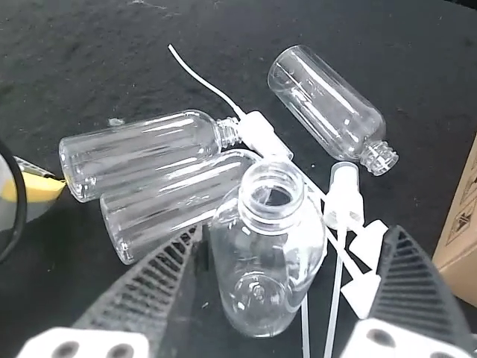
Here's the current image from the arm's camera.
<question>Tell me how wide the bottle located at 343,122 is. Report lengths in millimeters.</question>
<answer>Probably around 39 mm.</answer>
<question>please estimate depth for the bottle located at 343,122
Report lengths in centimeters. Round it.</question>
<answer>Somewhere near 22 cm.</answer>
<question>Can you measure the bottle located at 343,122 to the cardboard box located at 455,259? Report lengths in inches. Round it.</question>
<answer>Roughly 4 in in a straight line.</answer>
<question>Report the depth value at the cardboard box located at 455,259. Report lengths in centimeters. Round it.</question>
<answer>Somewhere near 16 cm.</answer>
